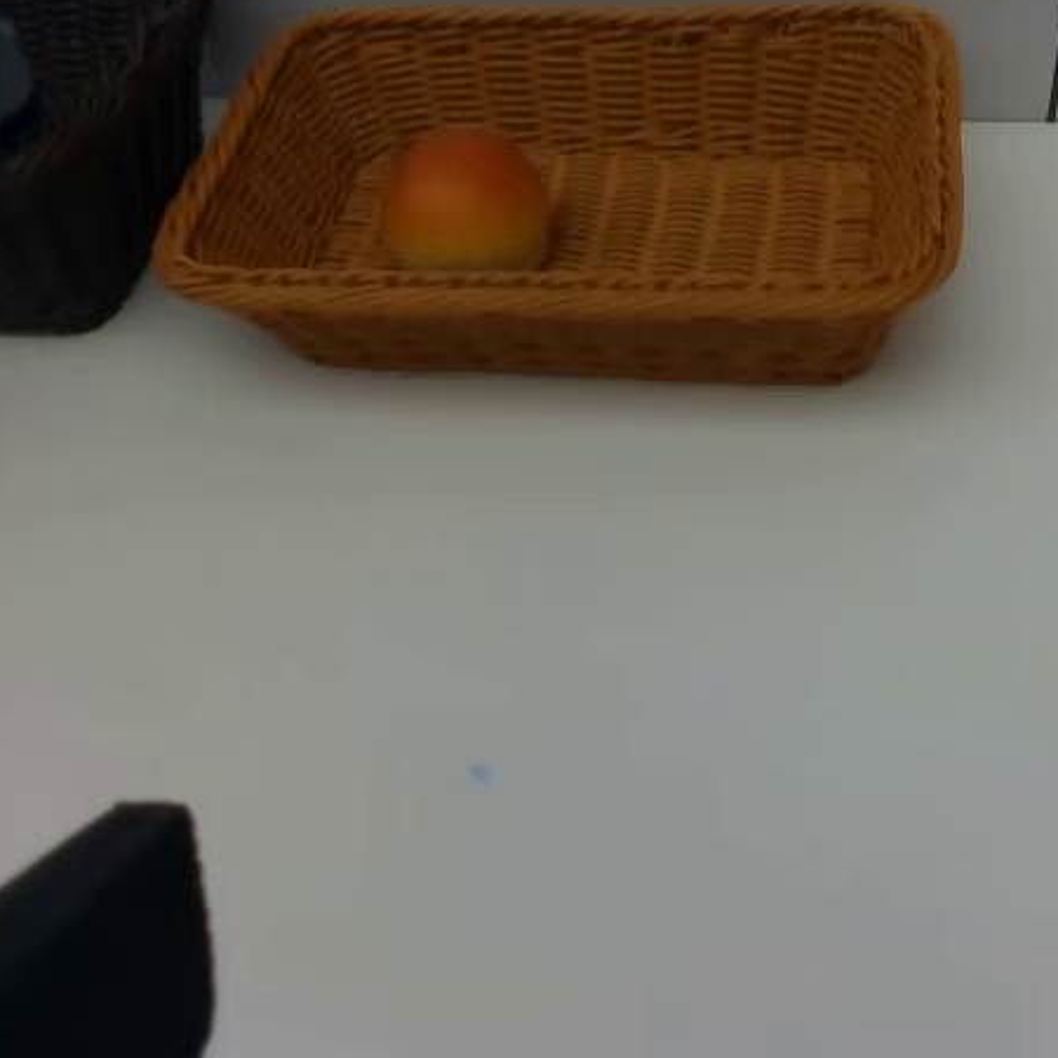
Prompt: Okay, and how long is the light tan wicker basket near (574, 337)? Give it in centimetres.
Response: 30.1 centimetres

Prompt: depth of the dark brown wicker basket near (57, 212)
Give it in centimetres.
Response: 54.9 centimetres

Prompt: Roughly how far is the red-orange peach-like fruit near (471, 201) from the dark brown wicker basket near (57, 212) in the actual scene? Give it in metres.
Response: 0.155 metres

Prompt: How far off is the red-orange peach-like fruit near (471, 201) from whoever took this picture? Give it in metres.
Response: 0.563 metres

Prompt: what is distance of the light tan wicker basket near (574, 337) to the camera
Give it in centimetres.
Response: 54.2 centimetres

